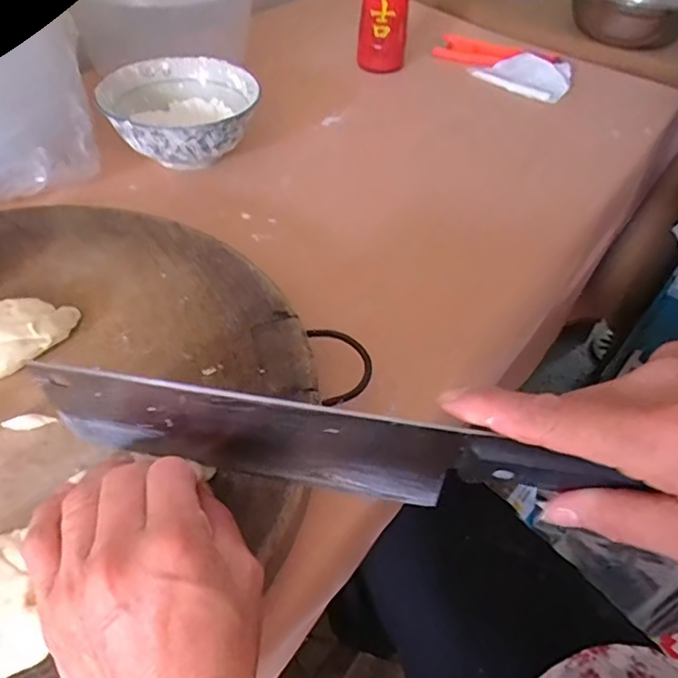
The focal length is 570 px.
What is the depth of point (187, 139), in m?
0.54
